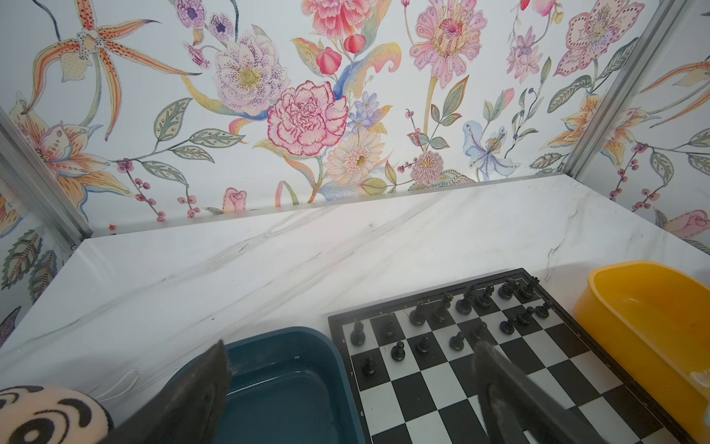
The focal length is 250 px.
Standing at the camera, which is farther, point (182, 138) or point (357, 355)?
point (182, 138)

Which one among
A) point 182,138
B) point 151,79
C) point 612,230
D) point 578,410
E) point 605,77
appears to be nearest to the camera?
point 578,410

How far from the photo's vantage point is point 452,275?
408 mm

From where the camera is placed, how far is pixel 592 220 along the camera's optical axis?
53.6 cm

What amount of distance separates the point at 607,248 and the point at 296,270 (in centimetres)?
58.1

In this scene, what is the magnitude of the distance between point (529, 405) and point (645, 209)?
858 millimetres

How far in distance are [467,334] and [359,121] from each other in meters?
0.400

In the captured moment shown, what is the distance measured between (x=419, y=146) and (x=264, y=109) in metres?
0.345

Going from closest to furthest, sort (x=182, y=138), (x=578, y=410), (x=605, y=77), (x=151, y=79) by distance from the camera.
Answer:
(x=578, y=410)
(x=151, y=79)
(x=182, y=138)
(x=605, y=77)

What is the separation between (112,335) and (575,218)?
0.831 metres

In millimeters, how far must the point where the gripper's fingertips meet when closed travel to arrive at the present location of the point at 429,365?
236

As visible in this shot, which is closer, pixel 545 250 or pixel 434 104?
pixel 545 250

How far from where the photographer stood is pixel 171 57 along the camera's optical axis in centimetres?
37.6

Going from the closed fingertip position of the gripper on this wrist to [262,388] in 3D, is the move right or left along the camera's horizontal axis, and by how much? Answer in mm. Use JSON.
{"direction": "left", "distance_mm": 96}

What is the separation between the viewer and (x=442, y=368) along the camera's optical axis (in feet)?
0.921

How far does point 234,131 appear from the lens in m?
0.457

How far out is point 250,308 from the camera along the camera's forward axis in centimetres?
35.0

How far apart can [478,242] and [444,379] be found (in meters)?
0.270

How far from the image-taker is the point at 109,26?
0.339m

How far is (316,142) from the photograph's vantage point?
0.511 meters

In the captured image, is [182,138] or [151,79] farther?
[182,138]

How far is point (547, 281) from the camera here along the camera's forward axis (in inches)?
16.04

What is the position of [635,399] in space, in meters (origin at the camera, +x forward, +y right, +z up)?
(0.265, 0.301, -0.183)

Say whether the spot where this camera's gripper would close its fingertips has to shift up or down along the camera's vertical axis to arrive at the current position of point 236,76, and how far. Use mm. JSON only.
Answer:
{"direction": "up", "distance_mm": 267}

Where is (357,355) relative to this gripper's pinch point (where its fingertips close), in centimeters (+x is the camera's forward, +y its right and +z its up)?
(19.4, 0.8, -10.0)

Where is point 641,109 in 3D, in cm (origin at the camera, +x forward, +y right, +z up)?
(59.0, 68.8, 23.5)

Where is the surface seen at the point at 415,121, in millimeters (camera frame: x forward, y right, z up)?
(548, 140, 194)
